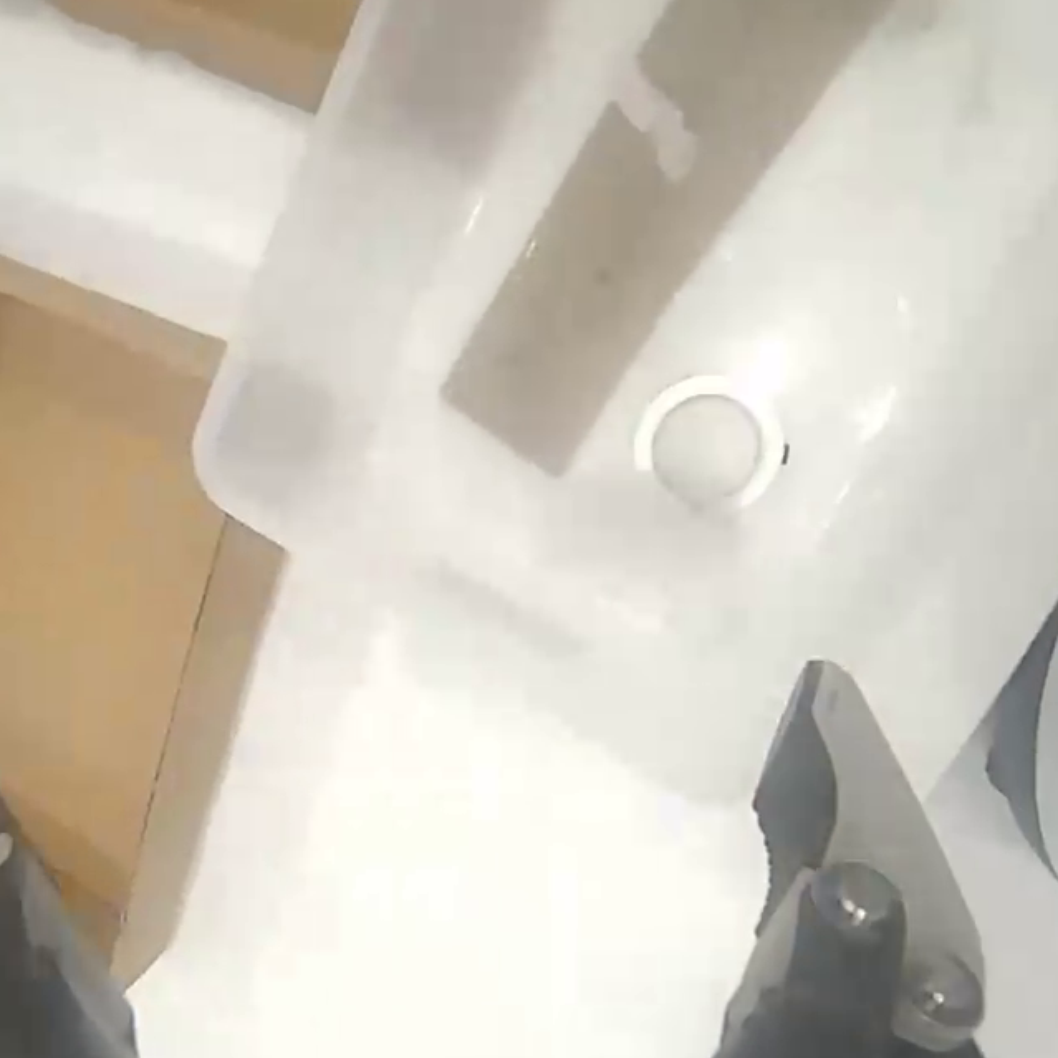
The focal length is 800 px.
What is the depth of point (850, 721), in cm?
10.2
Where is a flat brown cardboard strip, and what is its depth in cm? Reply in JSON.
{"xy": [694, 125], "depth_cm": 26.3}
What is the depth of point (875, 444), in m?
0.259
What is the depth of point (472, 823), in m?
0.350
